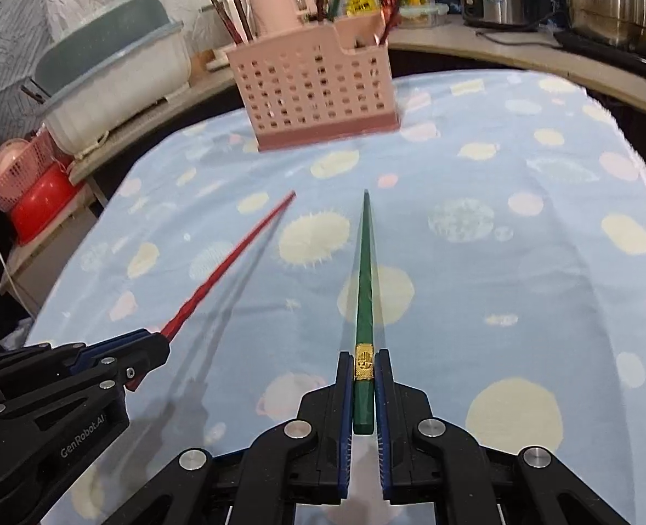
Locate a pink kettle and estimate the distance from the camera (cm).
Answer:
(279,4), 78.6 cm

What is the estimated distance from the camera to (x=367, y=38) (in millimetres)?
347

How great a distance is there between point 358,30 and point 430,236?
284mm

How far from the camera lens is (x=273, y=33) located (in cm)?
84.5

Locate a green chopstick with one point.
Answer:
(365, 283)

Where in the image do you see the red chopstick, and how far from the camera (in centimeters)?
(228, 265), 28.0 centimeters

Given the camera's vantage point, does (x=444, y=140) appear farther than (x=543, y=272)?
Yes

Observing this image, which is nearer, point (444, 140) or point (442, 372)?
point (442, 372)

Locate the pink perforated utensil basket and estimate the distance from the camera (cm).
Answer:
(316, 90), 35.7 cm

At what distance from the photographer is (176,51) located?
64.6cm

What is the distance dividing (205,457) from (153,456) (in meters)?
0.171

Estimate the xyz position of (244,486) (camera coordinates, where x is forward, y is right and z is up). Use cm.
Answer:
(5.5, -1.7, -4.3)

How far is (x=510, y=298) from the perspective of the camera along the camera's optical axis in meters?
0.185

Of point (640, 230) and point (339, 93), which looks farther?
point (339, 93)

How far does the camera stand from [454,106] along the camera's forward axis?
371 millimetres

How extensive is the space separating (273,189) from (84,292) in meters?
0.267

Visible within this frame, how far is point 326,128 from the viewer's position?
390 millimetres

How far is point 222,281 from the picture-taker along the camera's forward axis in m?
0.276

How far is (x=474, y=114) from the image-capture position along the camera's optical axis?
34.6cm

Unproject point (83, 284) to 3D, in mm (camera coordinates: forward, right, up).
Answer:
(355, -308, -23)

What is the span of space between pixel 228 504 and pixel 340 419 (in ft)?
0.118
